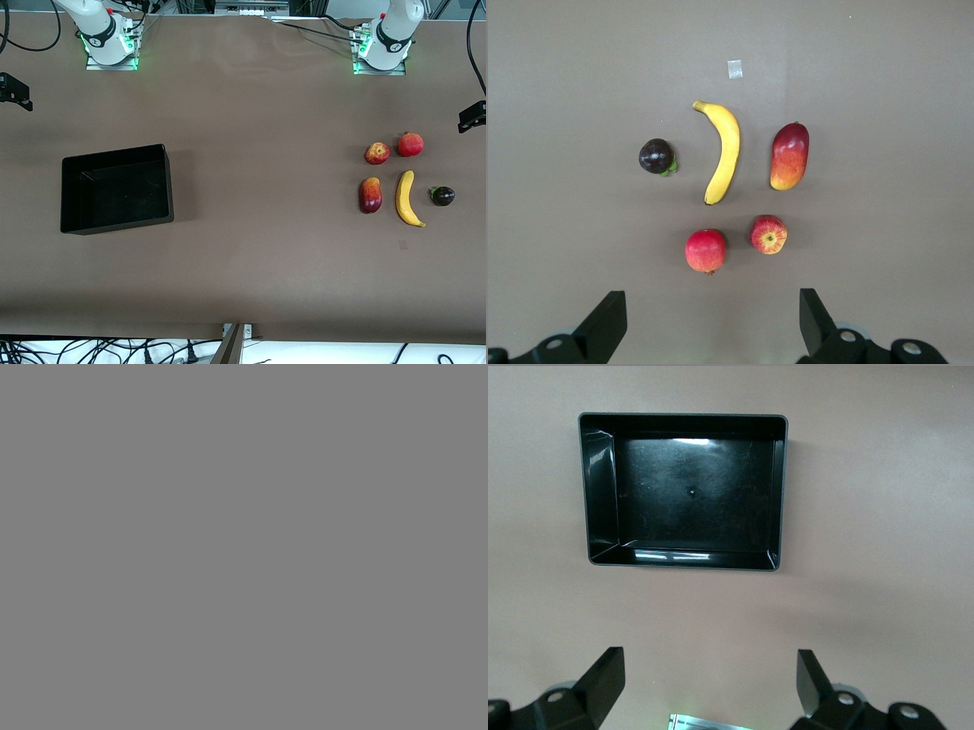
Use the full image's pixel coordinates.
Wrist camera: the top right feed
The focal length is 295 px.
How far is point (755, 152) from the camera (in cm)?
55.4
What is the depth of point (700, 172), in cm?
56.4
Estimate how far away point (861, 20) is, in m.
0.502
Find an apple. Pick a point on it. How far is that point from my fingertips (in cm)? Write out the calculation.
Where the fingertips would meet: at (714, 296), depth ≈ 16.4 cm
Apple: at (769, 233), depth ≈ 52.7 cm
Ahead = object depth − fingertip depth = 52.7 − 16.4 = 36.3 cm
Right of the fingertips ≈ 7.5 cm
Down from the fingertips ≈ 2.4 cm
Distance = √(ahead² + right² + down²) = √(36.3² + 7.5² + 2.4²) = 37.1 cm
